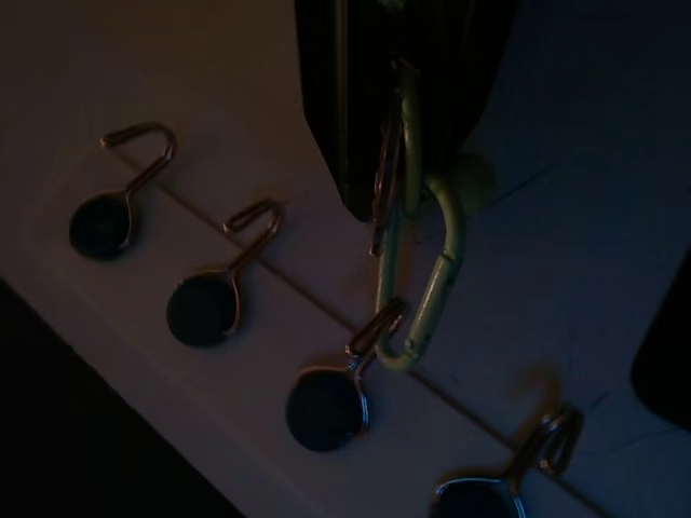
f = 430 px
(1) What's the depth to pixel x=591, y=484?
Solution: Its depth is about 9.7 centimetres.
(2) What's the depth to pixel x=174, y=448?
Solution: Its depth is about 13.0 centimetres.
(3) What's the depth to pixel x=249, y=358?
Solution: Its depth is about 12.3 centimetres.
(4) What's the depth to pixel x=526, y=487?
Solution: Its depth is about 10.0 centimetres.
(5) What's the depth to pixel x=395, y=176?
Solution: Its depth is about 7.6 centimetres.
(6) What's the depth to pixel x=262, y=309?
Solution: Its depth is about 12.5 centimetres.
